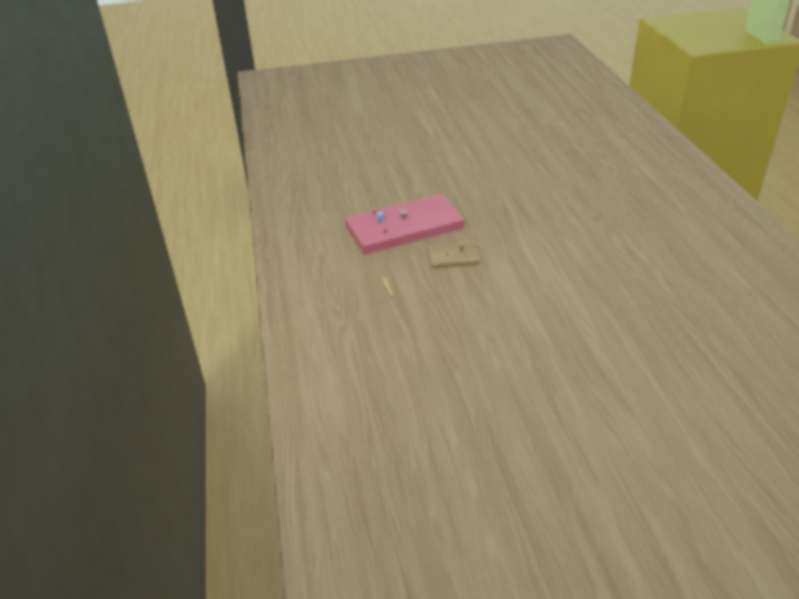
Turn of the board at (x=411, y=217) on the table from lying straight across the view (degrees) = 22
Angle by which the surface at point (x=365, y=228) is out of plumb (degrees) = 90
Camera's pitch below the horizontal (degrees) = 39
